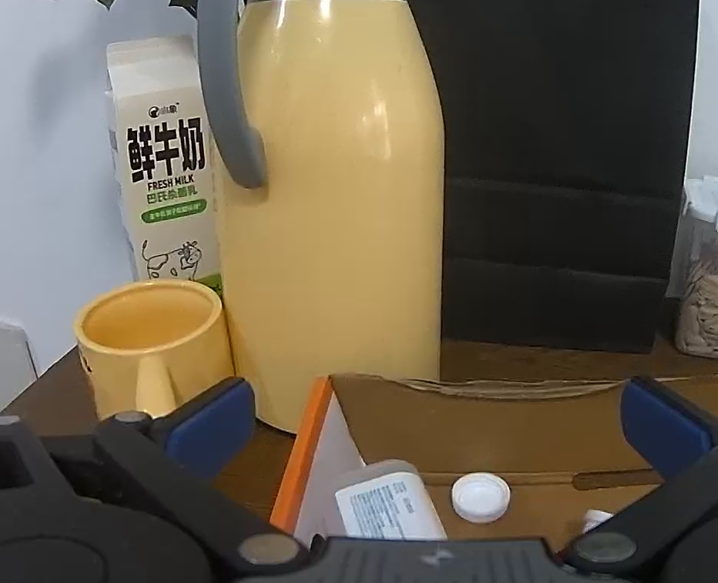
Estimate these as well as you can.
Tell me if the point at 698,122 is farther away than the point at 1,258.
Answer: no
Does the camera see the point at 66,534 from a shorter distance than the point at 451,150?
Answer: yes
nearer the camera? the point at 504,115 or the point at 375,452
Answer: the point at 375,452
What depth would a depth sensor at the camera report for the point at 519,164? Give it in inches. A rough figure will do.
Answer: 16 inches
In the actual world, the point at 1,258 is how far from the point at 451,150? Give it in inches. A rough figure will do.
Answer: 27 inches
